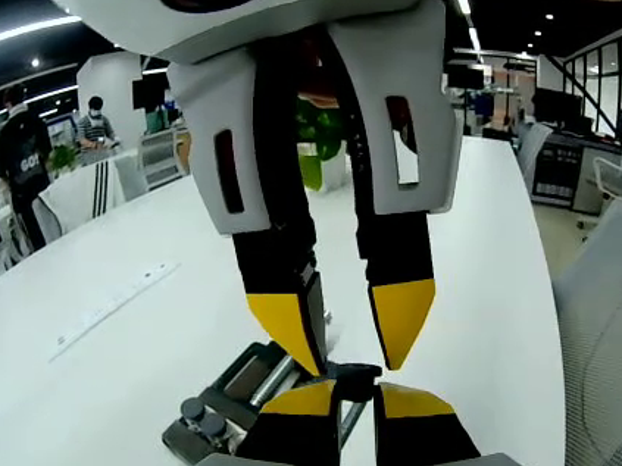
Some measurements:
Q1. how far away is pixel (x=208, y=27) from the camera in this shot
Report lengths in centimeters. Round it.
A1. 6 centimeters

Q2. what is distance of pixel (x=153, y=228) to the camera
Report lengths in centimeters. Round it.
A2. 70 centimeters

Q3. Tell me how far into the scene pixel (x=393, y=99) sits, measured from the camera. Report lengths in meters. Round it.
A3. 0.08 meters

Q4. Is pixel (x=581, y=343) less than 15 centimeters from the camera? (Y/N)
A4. N

